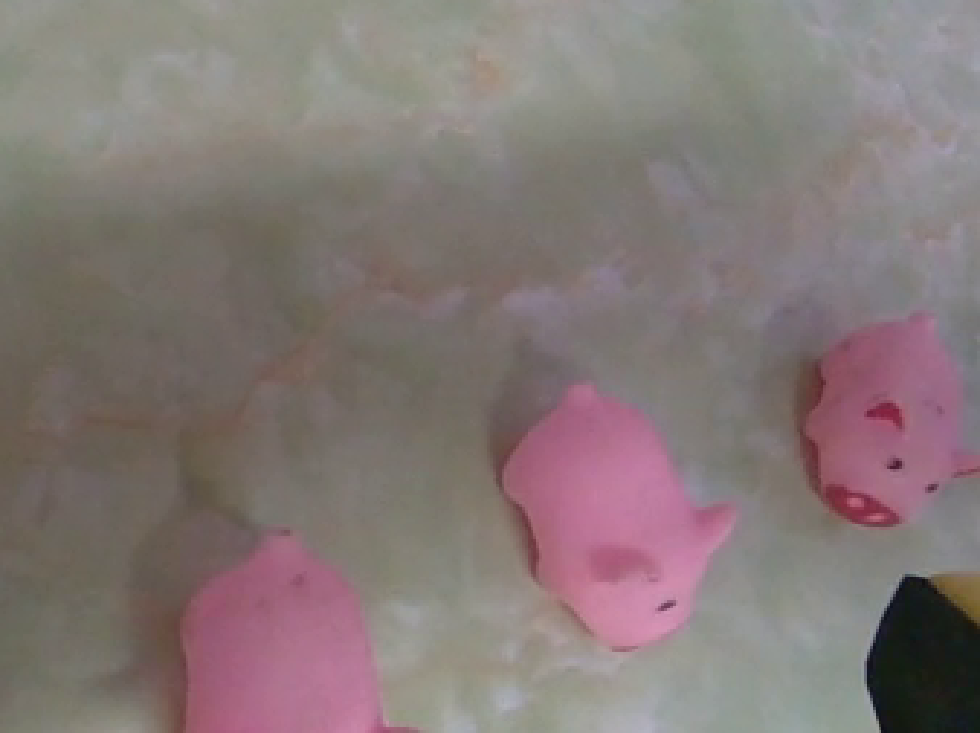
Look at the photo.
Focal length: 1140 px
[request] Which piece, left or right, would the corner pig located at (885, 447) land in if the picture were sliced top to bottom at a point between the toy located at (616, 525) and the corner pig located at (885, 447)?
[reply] right
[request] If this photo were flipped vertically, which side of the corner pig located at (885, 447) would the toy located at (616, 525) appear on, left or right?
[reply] left
